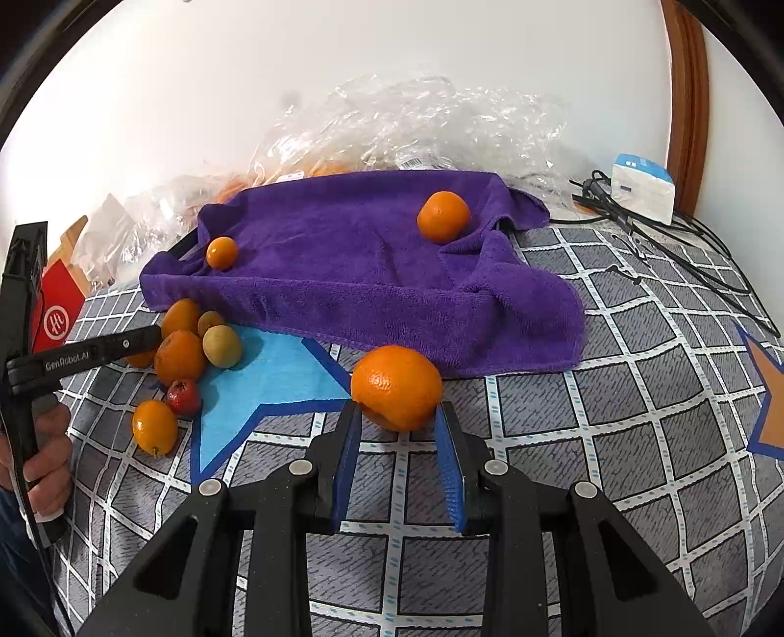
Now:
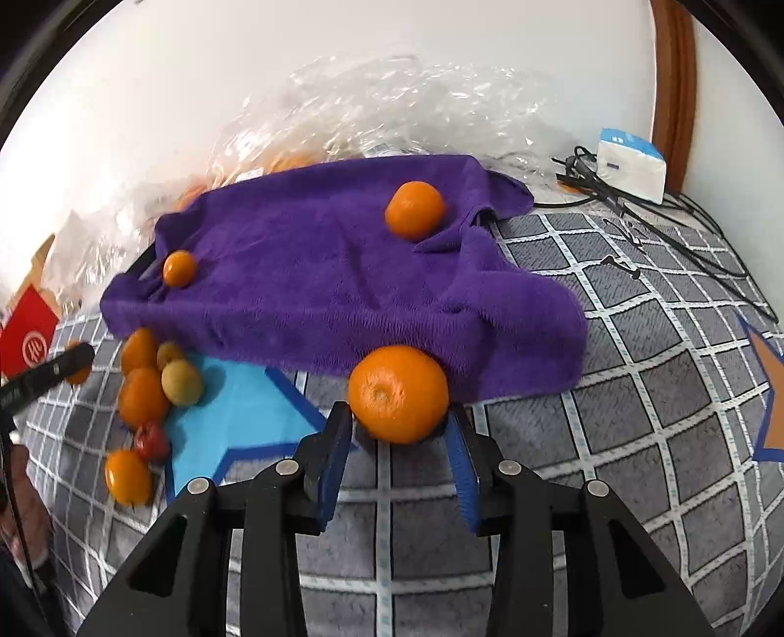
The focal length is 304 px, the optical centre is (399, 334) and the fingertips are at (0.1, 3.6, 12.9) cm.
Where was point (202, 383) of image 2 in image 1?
[241, 349]
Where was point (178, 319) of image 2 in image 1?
[223, 290]
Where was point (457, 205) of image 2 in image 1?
[481, 216]
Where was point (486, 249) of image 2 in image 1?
[504, 249]
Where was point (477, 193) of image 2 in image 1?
[498, 206]
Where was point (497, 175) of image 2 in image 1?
[518, 192]
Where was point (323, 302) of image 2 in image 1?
[361, 282]
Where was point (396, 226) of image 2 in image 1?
[426, 230]
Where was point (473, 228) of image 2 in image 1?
[493, 232]
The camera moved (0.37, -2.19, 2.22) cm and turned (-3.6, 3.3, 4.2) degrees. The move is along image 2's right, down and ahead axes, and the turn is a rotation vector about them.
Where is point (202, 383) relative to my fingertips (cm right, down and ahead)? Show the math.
In image 1: (241, 349)
Lens distortion: too large to triangulate
Depth by eye ≈ 14.7 cm
Right of the camera ≈ -11.4 cm
Down from the camera ≈ 2.8 cm
Offset = (right, down, depth) − fingertips = (-11.4, 2.8, 14.7) − (0.1, 3.6, 12.9) = (-11.5, -0.8, 1.8) cm
Between the fingers? no
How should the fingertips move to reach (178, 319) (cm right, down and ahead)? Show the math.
In image 1: (223, 290)
Lens distortion: large, but it has little effect on this depth
Corrected for the turn = (223, 290) rotated by (3.6, -3.3, -4.2) degrees = (193, 283)
Parallax in y = 283 − 319 = -36 px
Pixels from centre = 283 − 334 = -51 px
Depth = (focal length × move down − pixels from centre × move ahead) / parallax = (304 × (-2.19) − (-51) × 2.22) / (-36) = (-665.76 − (-113.22)) / (-36) = -552.54 / (-36) = 15.3 cm
Right of the camera ≈ -13.8 cm
Down from the camera ≈ -0.9 cm
Offset = (right, down, depth) − fingertips = (-13.8, -0.9, 15.3) − (0.1, 3.6, 12.9) = (-13.9, -4.5, 2.4) cm
Between the fingers? no
